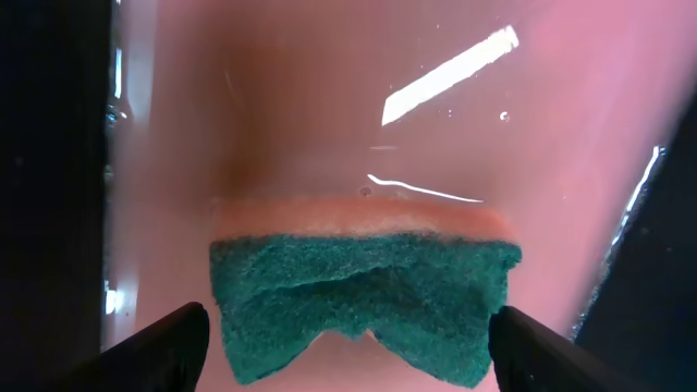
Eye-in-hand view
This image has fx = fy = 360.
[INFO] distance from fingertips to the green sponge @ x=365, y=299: 0.4 in
